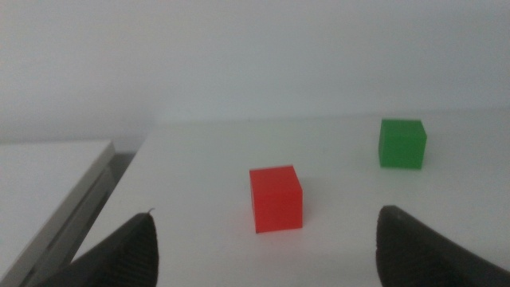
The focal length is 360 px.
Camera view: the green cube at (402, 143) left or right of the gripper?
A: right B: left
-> A: right
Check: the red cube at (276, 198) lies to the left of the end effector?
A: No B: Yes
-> A: No
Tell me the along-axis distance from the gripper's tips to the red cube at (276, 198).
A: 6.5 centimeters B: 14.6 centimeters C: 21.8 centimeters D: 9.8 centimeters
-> C: 21.8 centimeters
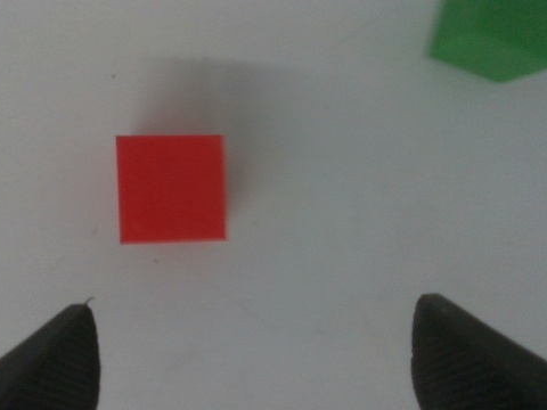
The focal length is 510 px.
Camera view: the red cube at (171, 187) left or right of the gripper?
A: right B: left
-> B: left
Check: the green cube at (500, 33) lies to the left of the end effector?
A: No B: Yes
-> A: No
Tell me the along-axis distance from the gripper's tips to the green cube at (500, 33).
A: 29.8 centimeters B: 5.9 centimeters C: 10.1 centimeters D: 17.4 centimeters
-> D: 17.4 centimeters
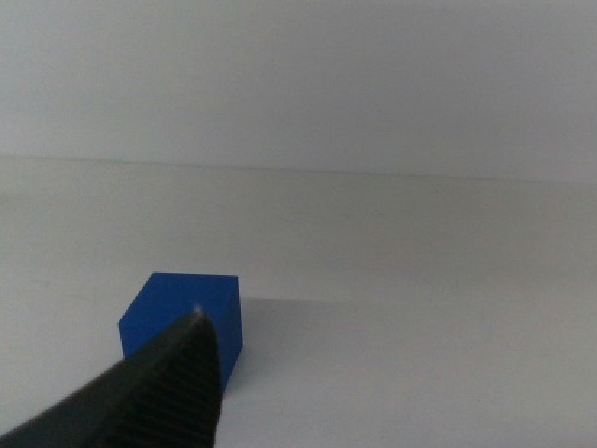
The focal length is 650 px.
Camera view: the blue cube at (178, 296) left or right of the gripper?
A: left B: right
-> A: left
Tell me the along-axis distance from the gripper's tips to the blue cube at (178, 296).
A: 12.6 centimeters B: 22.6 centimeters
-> B: 22.6 centimeters
